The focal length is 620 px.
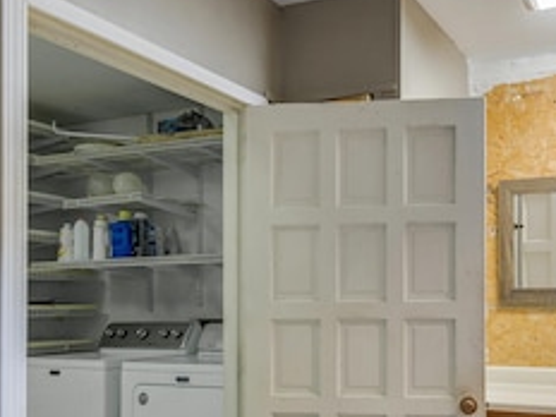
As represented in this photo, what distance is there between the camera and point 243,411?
242 cm

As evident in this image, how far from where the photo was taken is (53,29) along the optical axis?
79.4 inches

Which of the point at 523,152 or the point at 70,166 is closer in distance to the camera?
the point at 523,152

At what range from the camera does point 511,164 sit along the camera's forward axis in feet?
9.98

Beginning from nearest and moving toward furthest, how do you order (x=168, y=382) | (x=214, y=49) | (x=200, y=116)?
(x=214, y=49), (x=168, y=382), (x=200, y=116)

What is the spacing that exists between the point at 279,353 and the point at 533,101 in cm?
178

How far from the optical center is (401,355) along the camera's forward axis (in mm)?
2187

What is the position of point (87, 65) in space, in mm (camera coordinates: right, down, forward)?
(-839, -635, 3489)

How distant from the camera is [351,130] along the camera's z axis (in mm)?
2413

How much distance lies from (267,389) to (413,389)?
56 cm

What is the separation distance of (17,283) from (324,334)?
999mm

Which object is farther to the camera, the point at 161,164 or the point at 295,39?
the point at 161,164

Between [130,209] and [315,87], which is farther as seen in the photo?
[130,209]

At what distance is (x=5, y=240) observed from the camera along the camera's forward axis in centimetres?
176

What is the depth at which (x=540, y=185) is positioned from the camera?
2927mm

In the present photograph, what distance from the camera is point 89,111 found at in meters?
4.22

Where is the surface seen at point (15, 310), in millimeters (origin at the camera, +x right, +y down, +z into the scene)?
(-622, 272, 1747)

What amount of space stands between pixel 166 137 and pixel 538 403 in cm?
221

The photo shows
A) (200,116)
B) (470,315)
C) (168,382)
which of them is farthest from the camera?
(200,116)

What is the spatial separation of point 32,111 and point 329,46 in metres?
2.32

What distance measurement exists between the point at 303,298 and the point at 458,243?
0.62 m

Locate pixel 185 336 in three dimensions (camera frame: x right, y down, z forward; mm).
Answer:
(-460, 699, 3484)

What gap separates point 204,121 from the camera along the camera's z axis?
3.61 m
